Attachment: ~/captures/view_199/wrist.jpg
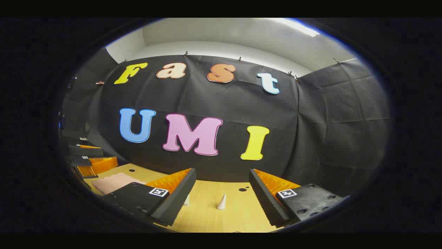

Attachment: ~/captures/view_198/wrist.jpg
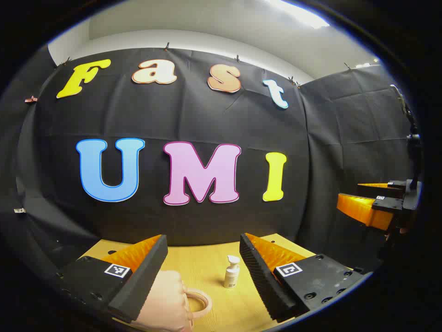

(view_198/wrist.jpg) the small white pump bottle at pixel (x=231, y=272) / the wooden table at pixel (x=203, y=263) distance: 28 cm.
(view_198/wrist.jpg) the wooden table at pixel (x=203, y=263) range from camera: 56 cm.
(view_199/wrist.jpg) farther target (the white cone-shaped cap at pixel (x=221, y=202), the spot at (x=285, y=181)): The white cone-shaped cap at pixel (x=221, y=202).
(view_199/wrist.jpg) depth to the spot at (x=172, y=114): 65 cm.
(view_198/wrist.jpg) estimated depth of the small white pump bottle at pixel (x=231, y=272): 35 cm.
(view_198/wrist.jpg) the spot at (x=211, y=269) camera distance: 51 cm.
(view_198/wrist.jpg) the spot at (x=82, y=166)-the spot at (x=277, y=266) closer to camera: The spot at (x=277, y=266).
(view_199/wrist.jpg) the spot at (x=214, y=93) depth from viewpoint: 68 cm.
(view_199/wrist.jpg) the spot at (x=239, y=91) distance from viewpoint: 70 cm.
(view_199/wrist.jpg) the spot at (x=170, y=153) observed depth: 64 cm.
